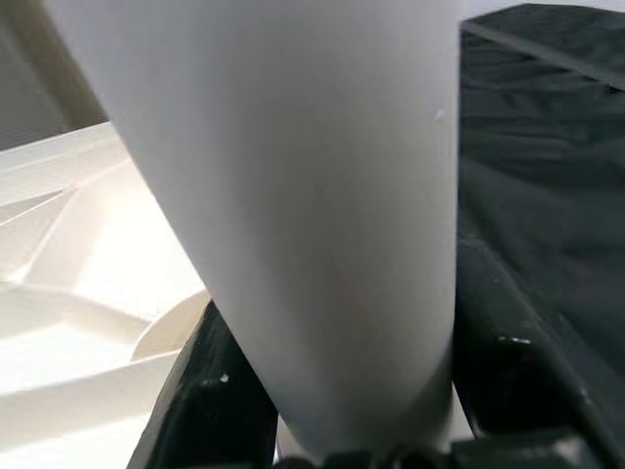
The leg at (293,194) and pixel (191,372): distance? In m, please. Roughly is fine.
0.03 meters.
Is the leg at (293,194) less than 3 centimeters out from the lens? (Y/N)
N.
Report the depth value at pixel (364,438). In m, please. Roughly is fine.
0.06 meters.
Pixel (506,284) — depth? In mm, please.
61 millimeters.
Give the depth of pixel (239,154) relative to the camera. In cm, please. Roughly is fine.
5 centimeters.
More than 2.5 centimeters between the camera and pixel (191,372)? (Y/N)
Y.
